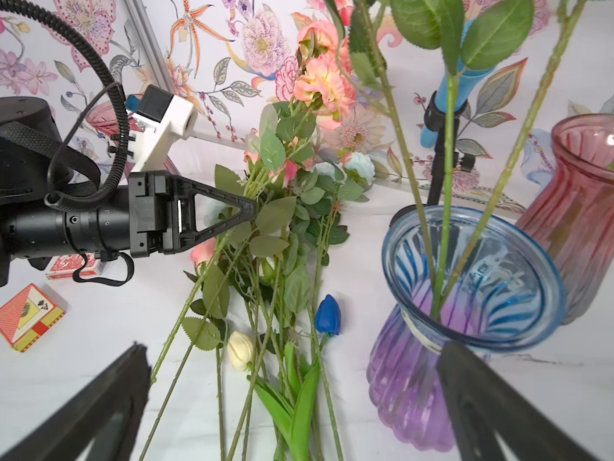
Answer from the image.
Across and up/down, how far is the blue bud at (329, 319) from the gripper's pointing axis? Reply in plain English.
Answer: The gripper should go 0.045 m right and 0.202 m down.
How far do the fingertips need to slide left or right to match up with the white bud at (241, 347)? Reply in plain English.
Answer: 0.063 m left, more or less.
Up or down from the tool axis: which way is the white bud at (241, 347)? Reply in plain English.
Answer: Move down.
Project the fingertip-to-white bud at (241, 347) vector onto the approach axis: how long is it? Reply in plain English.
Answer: It's 0.183 m.
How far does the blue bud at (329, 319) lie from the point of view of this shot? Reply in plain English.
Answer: It's 0.366 m away.
